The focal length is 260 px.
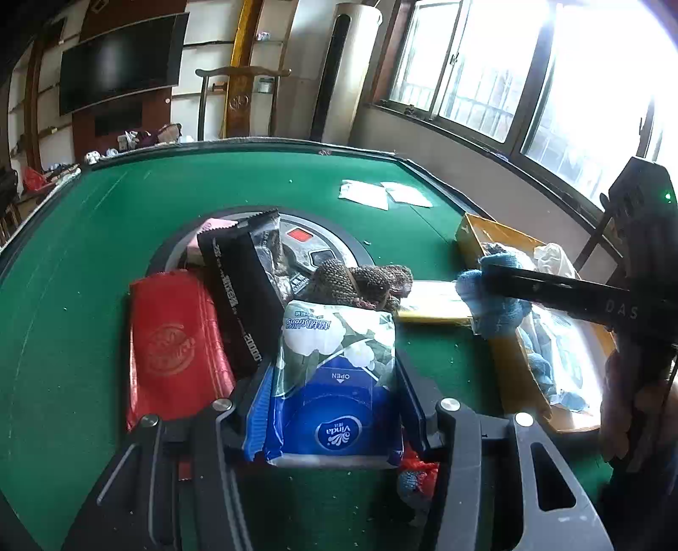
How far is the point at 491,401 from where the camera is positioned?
17.1 centimetres

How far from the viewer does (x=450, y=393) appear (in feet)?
0.569

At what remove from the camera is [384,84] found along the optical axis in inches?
61.71

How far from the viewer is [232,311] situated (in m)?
0.156

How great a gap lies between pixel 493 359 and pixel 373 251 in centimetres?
17.0

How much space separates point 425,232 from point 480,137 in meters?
1.188

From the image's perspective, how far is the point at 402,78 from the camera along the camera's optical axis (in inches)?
59.92

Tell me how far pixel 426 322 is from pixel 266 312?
0.132 meters

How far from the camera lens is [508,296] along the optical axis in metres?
0.134

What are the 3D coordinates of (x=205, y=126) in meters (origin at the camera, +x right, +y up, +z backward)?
(-1.074, 1.322, -1.663)

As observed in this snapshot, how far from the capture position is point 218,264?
0.165 metres

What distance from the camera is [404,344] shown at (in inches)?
7.88

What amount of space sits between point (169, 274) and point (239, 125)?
1.135 metres

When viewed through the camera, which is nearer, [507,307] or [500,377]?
[507,307]

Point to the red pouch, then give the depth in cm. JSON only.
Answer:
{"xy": [173, 343], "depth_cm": 13.2}

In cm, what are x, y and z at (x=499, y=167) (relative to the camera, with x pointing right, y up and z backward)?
(73.1, 53.8, -91.4)

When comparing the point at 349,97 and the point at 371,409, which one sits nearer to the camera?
the point at 371,409

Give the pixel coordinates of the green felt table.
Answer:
(84, 254)

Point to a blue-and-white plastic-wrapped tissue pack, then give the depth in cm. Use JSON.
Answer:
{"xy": [334, 382], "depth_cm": 9.6}

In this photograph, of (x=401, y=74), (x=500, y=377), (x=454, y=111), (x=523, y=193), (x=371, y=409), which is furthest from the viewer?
(x=401, y=74)
